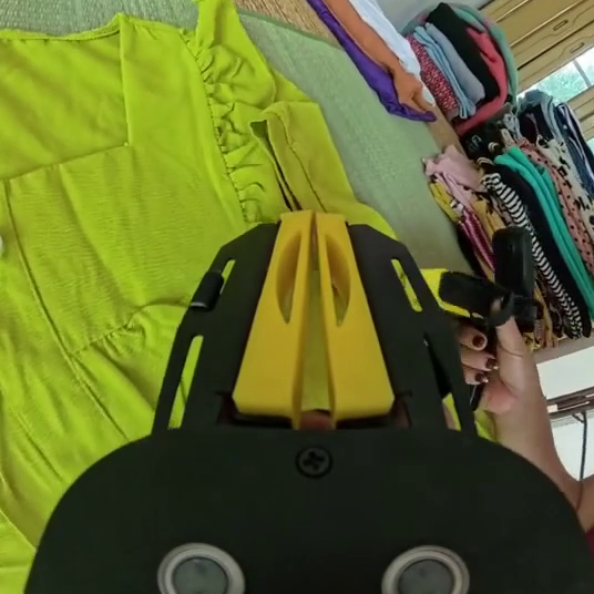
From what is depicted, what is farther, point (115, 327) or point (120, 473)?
point (115, 327)

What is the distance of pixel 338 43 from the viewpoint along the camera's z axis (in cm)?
60.0

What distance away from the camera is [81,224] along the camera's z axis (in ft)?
0.58

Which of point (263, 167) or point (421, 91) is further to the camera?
point (421, 91)

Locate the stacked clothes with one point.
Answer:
(499,151)

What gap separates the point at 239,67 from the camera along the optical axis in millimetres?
288

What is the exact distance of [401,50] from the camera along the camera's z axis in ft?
1.84

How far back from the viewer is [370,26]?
1.800ft

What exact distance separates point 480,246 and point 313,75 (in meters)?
0.53

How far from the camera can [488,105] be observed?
1.08 metres

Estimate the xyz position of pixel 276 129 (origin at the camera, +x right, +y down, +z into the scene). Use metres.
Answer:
(-0.023, -0.170, 0.287)

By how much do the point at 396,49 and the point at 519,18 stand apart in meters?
1.56

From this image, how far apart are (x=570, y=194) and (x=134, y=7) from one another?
879 millimetres

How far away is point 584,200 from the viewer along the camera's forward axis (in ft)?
1.65

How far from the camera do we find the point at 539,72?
1.14 m

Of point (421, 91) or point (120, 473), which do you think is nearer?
point (120, 473)

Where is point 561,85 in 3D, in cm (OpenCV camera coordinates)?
(158.1, -114.7, 111.7)

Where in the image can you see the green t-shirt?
(0, 217)

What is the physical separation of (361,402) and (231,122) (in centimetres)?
29.7
